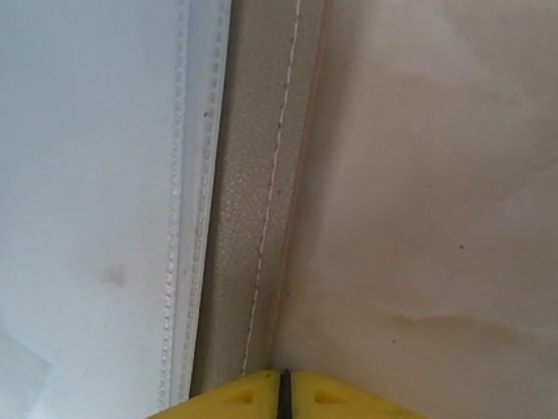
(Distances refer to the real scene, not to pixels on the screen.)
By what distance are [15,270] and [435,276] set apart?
0.072 meters

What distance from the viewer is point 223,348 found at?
0.290 ft

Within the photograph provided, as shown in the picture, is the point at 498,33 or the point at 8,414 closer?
the point at 498,33

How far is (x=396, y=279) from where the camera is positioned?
84 mm

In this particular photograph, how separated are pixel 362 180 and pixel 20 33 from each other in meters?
0.057

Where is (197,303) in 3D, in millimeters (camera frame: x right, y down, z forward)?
(-14, 16, 86)

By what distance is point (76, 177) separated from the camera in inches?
3.25

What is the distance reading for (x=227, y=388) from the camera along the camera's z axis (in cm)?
8.2

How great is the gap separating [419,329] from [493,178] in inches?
1.07

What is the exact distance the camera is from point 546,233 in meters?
0.078

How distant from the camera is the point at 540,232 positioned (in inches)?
3.06

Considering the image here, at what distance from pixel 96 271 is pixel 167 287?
0.041 feet

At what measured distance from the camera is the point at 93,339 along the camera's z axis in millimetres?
90

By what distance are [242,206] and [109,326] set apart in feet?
0.107

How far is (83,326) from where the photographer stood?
0.090 metres

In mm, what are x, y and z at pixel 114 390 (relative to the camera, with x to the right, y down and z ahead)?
(-30, 33, 93)

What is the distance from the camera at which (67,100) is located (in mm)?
79

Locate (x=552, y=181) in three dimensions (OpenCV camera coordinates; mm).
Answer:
(41, -4, 76)
